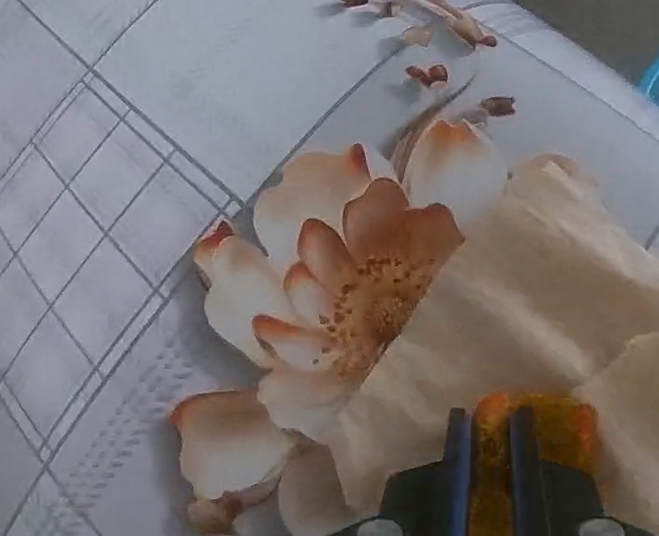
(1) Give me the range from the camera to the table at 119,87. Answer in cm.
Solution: Estimated at 19.3 cm.
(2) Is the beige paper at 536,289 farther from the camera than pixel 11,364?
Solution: no
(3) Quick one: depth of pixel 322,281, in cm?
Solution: Estimated at 15.3 cm.
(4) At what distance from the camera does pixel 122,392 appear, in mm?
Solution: Estimated at 155 mm.
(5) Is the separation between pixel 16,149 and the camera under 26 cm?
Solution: yes
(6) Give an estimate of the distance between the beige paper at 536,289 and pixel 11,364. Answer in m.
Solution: That's roughly 0.165 m.
